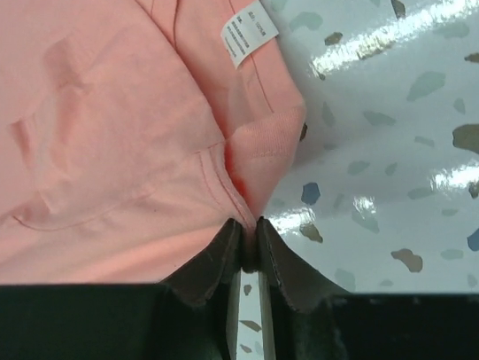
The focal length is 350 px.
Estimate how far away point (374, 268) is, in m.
0.223
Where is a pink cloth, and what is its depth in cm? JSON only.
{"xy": [118, 137], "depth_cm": 25.0}
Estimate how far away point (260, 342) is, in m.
0.272
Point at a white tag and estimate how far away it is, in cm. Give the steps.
Pixel: (250, 29)
Edges: (227, 48), (268, 15)
Size in the image = sqrt((268 - 227)^2 + (48 - 15)^2) = 53 px
True size ≈ 3.1 cm
Depth = focal length * true size / size in the image = 350 * 3.1 / 53 = 20.5 cm
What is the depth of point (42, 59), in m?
0.264
